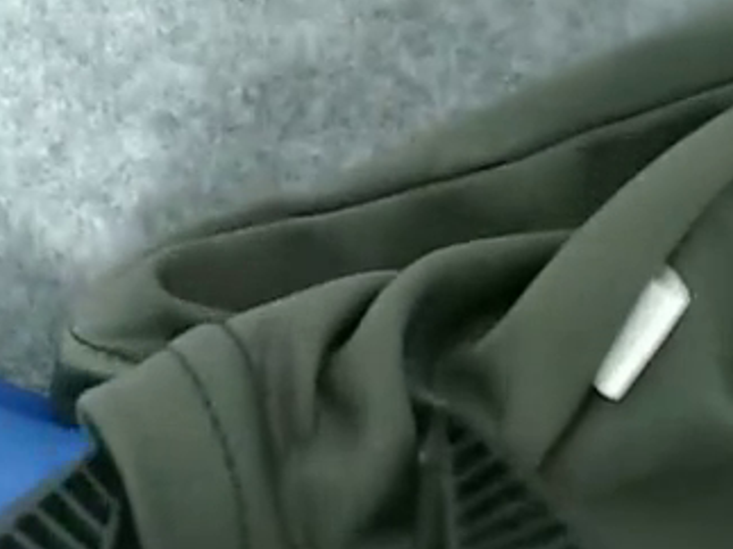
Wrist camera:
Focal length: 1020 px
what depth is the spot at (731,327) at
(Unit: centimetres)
Maybe 13.8 cm.
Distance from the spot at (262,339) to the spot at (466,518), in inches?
That's roughly 1.4 in.
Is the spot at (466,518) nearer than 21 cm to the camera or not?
yes
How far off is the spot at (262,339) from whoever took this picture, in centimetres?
Close to 12.7 cm.
